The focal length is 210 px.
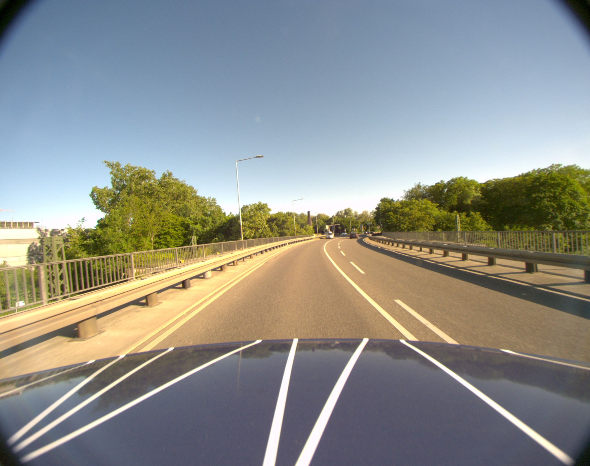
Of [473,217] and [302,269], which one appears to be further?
[473,217]

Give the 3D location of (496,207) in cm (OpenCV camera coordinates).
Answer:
(6075, -847, 6285)

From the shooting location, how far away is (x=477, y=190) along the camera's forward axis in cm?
5804

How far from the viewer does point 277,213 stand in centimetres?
4667

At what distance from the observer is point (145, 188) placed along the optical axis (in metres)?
60.5

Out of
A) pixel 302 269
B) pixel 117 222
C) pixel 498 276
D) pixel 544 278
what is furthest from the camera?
pixel 117 222

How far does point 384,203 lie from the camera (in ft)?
220

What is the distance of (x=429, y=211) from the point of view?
5442cm

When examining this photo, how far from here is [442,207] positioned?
6224cm

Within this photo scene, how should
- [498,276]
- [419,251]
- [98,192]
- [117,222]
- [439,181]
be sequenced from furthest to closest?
[439,181], [98,192], [117,222], [419,251], [498,276]

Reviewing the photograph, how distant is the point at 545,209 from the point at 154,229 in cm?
8684

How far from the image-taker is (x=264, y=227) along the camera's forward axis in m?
43.5

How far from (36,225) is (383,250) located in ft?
376

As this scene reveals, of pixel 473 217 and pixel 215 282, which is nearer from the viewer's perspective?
pixel 215 282

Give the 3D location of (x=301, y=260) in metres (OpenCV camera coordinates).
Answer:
(0.34, 1.51, 12.50)

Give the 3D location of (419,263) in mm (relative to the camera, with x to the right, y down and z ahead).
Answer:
(5924, 1369, 9957)

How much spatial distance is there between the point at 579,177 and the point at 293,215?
262 feet

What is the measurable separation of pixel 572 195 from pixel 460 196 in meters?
22.3

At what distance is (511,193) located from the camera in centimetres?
5851

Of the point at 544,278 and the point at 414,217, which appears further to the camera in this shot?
the point at 414,217

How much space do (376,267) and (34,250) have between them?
359ft

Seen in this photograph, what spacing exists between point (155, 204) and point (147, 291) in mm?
46888

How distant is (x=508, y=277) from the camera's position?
645 cm
